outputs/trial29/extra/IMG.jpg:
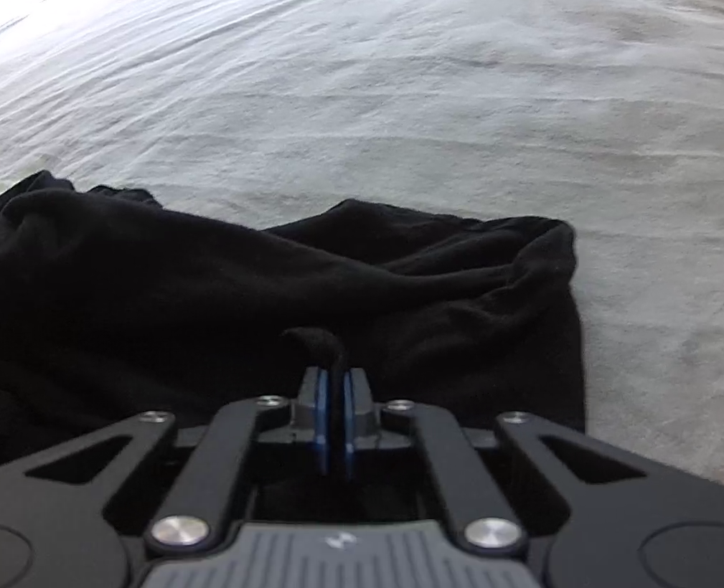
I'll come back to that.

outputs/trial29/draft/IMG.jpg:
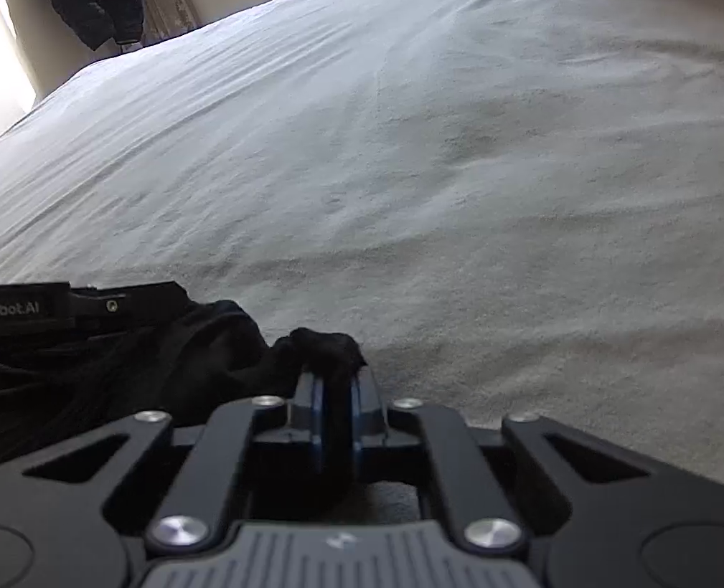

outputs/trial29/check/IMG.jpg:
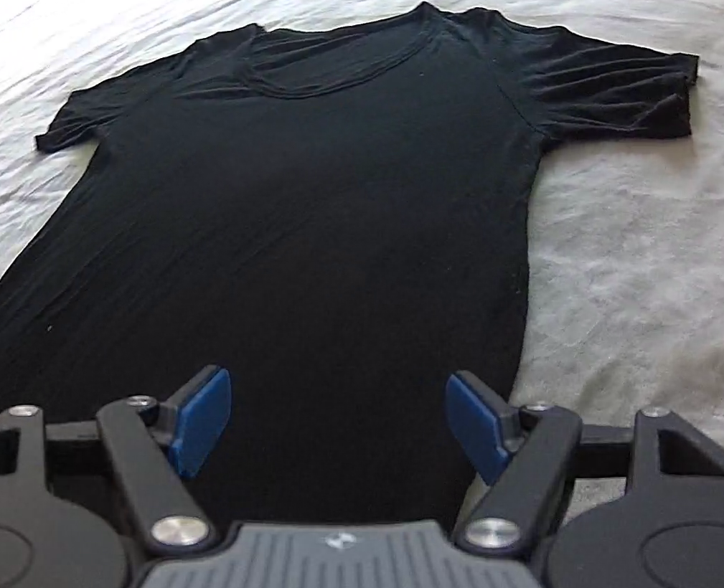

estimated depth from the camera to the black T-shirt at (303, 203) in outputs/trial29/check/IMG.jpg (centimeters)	32
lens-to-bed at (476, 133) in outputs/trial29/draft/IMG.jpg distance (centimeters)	27
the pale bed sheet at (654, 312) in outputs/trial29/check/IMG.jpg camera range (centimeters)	23
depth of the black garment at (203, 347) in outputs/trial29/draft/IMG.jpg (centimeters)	17
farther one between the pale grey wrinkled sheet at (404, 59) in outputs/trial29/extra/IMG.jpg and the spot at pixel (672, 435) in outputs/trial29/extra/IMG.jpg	pale grey wrinkled sheet at (404, 59) in outputs/trial29/extra/IMG.jpg
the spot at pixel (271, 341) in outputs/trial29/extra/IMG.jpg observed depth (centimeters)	17
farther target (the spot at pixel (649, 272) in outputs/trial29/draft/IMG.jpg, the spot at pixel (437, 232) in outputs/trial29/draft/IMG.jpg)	spot at pixel (437, 232) in outputs/trial29/draft/IMG.jpg
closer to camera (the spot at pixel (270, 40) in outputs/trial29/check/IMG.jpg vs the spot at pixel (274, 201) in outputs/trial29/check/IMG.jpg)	spot at pixel (274, 201) in outputs/trial29/check/IMG.jpg
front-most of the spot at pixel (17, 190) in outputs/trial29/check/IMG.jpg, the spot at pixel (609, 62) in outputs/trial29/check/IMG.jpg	spot at pixel (609, 62) in outputs/trial29/check/IMG.jpg
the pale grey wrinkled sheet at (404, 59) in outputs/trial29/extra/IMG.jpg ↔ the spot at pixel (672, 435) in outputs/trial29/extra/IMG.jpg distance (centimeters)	33
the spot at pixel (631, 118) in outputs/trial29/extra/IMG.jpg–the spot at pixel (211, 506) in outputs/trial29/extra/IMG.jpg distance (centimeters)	31
